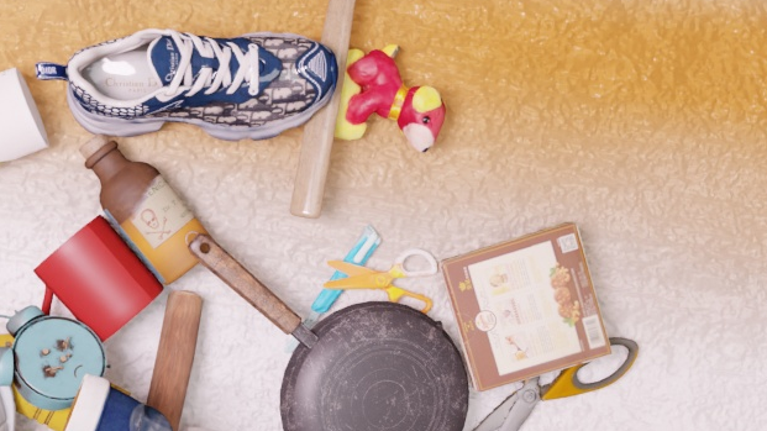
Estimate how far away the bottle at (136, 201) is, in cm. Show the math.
Edge pixels: (89, 142), (193, 267)
Actual size across the view: about 16.0 cm
Apparent size = sqrt((193 - 89)^2 + (267 - 142)^2) = 163 px
Focal length: about 1130 px
Depth = focal length * actual size / apparent size = 1130 * 16.0 / 163 = 110.9 cm
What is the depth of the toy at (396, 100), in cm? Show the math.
Edge pixels: (340, 106), (445, 106)
Actual size across the view: about 10.5 cm
Apparent size = 445 - 340 = 105 px
Depth = focal length * actual size / apparent size = 1130 * 10.5 / 105 = 113.0 cm
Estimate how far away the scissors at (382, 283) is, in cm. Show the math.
Edge pixels: (325, 282), (431, 309)
Actual size across the view: about 11.3 cm
Apparent size = sqrt((431 - 325)^2 + (309 - 282)^2) = 109 px
Depth = focal length * actual size / apparent size = 1130 * 11.3 / 109 = 117.1 cm
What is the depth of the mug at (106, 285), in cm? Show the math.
Edge pixels: (66, 241), (132, 318)
Actual size across the view: about 10.0 cm
Apparent size = sqrt((132 - 66)^2 + (318 - 241)^2) = 101 px
Depth = focal length * actual size / apparent size = 1130 * 10.0 / 101 = 111.9 cm
